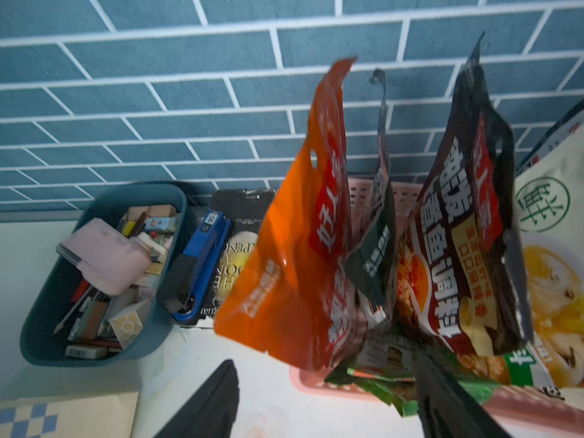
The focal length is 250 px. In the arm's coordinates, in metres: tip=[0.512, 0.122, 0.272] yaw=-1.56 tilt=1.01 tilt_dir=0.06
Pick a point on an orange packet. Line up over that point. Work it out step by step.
Orange packet: at (289, 284)
Going straight down, the gripper lands at: (334, 381)
Error right in the image ≈ -0.018 m
Error up in the image ≈ 0.035 m
Image right, in the arm's axes = (cos(yaw), sin(yaw)) = (cos(-1.56), sin(-1.56)) = (0.011, -1.000)
Image up, in the arm's axes = (-sin(yaw), cos(yaw)) = (1.000, 0.011)
Move = error right × image right + error up × image up = -0.018 × (0.011, -1.000) + 0.035 × (1.000, 0.011) = (0.035, 0.018) m
Goal = tip + move = (0.512, 0.122) + (0.035, 0.018) = (0.547, 0.140) m
Length of the move = √(0.035² + 0.018²) = 0.039 m
Lined up already (within 0.02 m)? 0.039 ≥ 0.02, so no
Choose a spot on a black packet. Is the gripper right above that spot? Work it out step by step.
Black packet: at (467, 235)
Going straight down, the gripper lands at: (334, 381)
Error right in the image ≈ 0.117 m
Error up in the image ≈ 0.098 m
Image right, in the arm's axes = (cos(yaw), sin(yaw)) = (cos(-1.56), sin(-1.56)) = (0.011, -1.000)
Image up, in the arm's axes = (-sin(yaw), cos(yaw)) = (1.000, 0.011)
Move = error right × image right + error up × image up = 0.117 × (0.011, -1.000) + 0.098 × (1.000, 0.011) = (0.099, -0.116) m
Goal = tip + move = (0.512, 0.122) + (0.099, -0.116) = (0.611, 0.006) m
Length of the move = √(0.099² + (-0.116)²) = 0.153 m
Lined up (within 0.02 m)? 0.153 ≥ 0.02, so no
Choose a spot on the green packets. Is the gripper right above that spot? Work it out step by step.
Green packets: at (380, 387)
Going straight down, the gripper lands at: (334, 381)
Error right in the image ≈ 0.042 m
Error up in the image ≈ -0.005 m
Image right, in the arm's axes = (cos(yaw), sin(yaw)) = (cos(-1.56), sin(-1.56)) = (0.011, -1.000)
Image up, in the arm's axes = (-sin(yaw), cos(yaw)) = (1.000, 0.011)
Move = error right × image right + error up × image up = 0.042 × (0.011, -1.000) + (-0.005) × (1.000, 0.011) = (-0.005, -0.042) m
Goal = tip + move = (0.512, 0.122) + (-0.005, -0.042) = (0.507, 0.080) m
Length of the move = √((-0.005)² + (-0.042)²) = 0.042 m
Lined up (within 0.02 m)? 0.042 ≥ 0.02, so no
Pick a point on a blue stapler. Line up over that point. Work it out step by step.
Blue stapler: at (202, 261)
Going straight down, the gripper lands at: (334, 381)
Error right in the image ≈ -0.184 m
Error up in the image ≈ 0.134 m
Image right, in the arm's axes = (cos(yaw), sin(yaw)) = (cos(-1.56), sin(-1.56)) = (0.011, -1.000)
Image up, in the arm's axes = (-sin(yaw), cos(yaw)) = (1.000, 0.011)
Move = error right × image right + error up × image up = -0.184 × (0.011, -1.000) + 0.134 × (1.000, 0.011) = (0.132, 0.185) m
Goal = tip + move = (0.512, 0.122) + (0.132, 0.185) = (0.644, 0.307) m
Length of the move = √(0.132² + 0.185²) = 0.227 m
Lined up already (within 0.02 m)? 0.227 ≥ 0.02, so no
